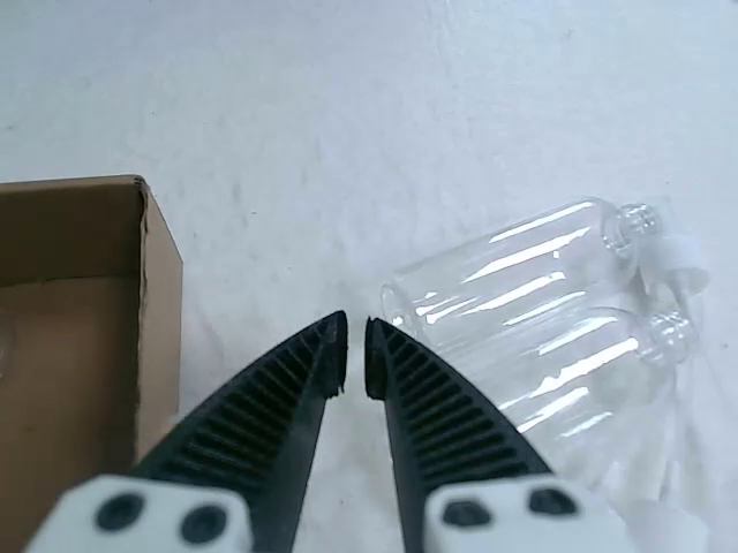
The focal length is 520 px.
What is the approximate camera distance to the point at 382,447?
186mm

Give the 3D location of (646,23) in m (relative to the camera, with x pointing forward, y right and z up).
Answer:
(0.332, 0.171, 0.162)

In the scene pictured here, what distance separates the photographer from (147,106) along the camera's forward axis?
0.267 metres

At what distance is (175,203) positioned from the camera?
0.774ft

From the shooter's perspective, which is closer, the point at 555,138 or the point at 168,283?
the point at 168,283

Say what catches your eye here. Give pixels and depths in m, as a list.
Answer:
- box wall (156, 258): 0.175 m

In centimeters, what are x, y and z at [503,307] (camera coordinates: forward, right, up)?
(21.6, 5.2, -1.2)

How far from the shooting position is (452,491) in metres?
0.075

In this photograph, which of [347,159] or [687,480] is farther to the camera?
[347,159]

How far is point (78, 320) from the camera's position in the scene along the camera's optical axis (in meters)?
0.202

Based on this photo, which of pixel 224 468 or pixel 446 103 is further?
pixel 446 103

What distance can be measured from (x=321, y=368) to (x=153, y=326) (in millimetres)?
72

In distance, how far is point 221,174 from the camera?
9.70 inches

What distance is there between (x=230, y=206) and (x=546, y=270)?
0.471 feet

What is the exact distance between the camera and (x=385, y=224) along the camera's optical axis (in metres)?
0.237

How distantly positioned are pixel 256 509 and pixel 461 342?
139 mm

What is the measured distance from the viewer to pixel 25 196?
0.531 feet

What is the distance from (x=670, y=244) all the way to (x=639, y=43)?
15.4 centimetres
